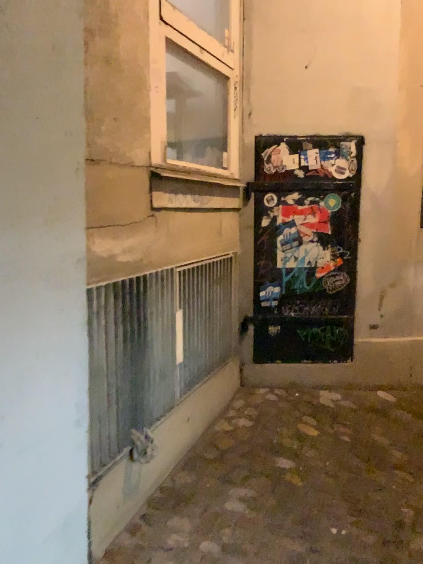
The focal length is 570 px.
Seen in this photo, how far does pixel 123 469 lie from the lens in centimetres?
194

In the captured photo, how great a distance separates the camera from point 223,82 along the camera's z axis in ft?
9.12

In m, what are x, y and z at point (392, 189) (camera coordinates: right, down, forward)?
(0.99, -0.50, 3.13)

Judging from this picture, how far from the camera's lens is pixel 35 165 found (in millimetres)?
1426

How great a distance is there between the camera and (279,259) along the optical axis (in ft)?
10.4

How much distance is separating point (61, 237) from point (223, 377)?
65.4 inches

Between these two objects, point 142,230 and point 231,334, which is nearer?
point 142,230

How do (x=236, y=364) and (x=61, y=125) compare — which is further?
(x=236, y=364)

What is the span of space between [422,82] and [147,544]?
262cm

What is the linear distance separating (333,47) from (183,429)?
208cm

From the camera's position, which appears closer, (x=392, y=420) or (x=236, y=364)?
(x=392, y=420)

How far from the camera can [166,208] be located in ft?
7.48

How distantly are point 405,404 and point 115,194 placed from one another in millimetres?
2068

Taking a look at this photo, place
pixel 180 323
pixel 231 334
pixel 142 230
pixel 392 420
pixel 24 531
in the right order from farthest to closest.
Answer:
1. pixel 231 334
2. pixel 392 420
3. pixel 180 323
4. pixel 142 230
5. pixel 24 531

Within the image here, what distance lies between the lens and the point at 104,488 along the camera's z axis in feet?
6.14

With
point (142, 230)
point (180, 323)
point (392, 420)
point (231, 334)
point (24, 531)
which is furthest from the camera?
point (231, 334)

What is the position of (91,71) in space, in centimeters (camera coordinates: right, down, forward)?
(-35, -62, 172)

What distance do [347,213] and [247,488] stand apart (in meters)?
1.61

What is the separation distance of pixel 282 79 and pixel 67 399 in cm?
214

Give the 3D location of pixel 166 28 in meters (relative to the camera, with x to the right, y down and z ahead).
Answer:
(-0.17, -0.97, 2.23)

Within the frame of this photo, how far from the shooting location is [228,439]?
2678mm

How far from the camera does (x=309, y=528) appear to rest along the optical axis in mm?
2031

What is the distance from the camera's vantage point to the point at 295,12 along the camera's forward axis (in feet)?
9.81
